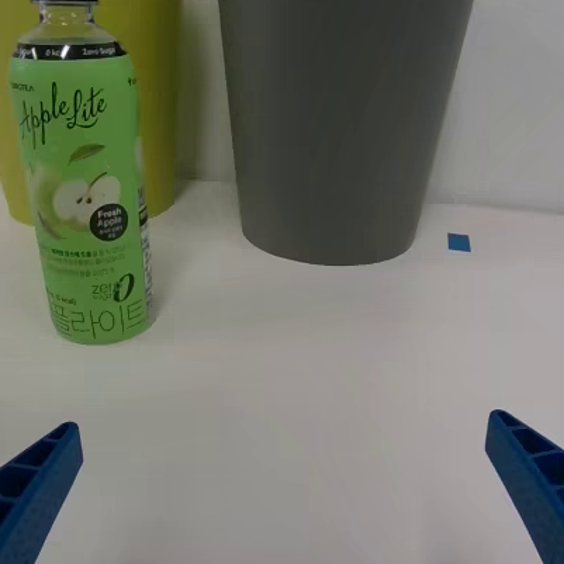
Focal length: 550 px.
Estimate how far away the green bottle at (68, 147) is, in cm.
27.5
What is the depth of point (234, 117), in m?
0.432
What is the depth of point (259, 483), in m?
0.246
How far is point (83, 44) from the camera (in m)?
0.267
